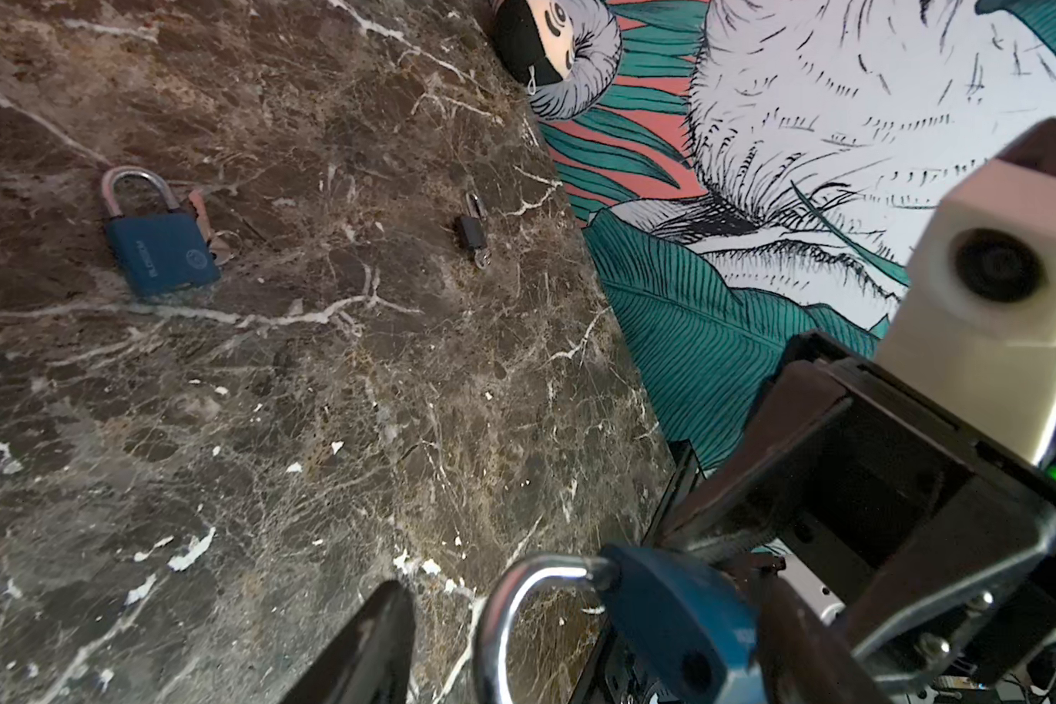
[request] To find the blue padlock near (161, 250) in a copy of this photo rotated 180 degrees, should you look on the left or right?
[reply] Right.
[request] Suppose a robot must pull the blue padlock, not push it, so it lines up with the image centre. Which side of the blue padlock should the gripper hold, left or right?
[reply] Right.
